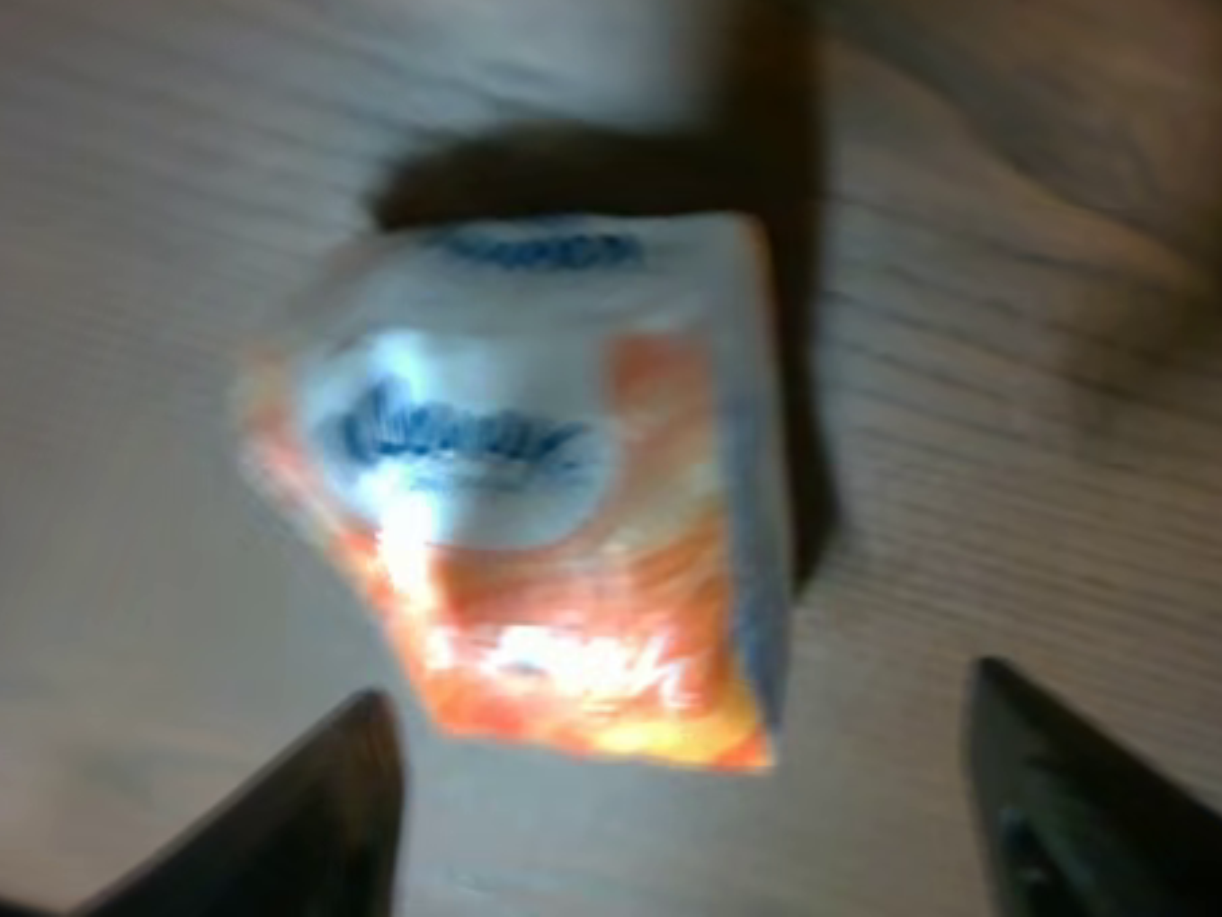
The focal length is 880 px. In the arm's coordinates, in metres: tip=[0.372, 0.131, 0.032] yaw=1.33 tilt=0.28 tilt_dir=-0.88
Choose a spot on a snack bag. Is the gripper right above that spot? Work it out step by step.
Snack bag: pixel (511, 419)
Going straight down, the gripper lands at: (667, 710)
Error right in the image ≈ -0.017 m
Error up in the image ≈ 0.035 m
Image right, in the arm's axes = (cos(yaw), sin(yaw)) = (cos(1.33), sin(1.33)) = (0.238, 0.971)
Image up, in the arm's axes = (-sin(yaw), cos(yaw)) = (-0.971, 0.238)
Move = error right × image right + error up × image up = -0.017 × (0.238, 0.971) + 0.035 × (-0.971, 0.238) = (-0.038, -0.008) m
Goal = tip + move = (0.372, 0.131) + (-0.038, -0.008) = (0.334, 0.123) m
Length of the move = √((-0.038)² + (-0.008)²) = 0.039 m
Lined up (within 0.02 m)? 0.039 ≥ 0.02, so no
